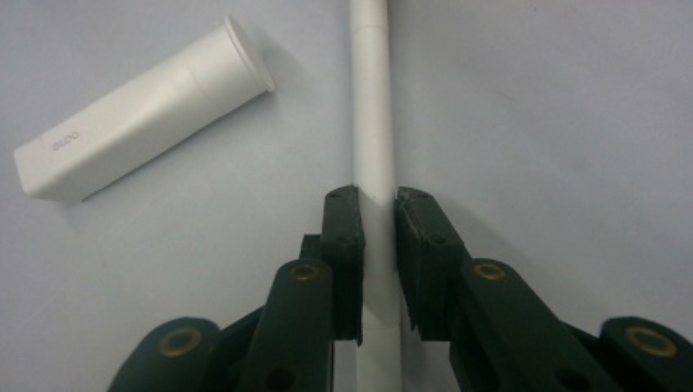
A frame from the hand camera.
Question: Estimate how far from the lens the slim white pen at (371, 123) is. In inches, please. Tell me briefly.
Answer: Along the camera's viewing axis, the slim white pen at (371, 123) is 3.6 in out.

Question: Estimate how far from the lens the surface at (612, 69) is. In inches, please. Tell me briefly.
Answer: Along the camera's viewing axis, the surface at (612, 69) is 4.3 in out.

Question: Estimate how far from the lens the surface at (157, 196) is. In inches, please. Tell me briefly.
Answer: Along the camera's viewing axis, the surface at (157, 196) is 5.2 in out.

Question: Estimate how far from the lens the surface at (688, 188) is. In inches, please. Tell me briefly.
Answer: Along the camera's viewing axis, the surface at (688, 188) is 4.0 in out.

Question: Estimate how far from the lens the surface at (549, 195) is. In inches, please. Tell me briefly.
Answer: Along the camera's viewing axis, the surface at (549, 195) is 4.3 in out.

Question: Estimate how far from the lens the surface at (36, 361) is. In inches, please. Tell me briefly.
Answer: Along the camera's viewing axis, the surface at (36, 361) is 5.1 in out.

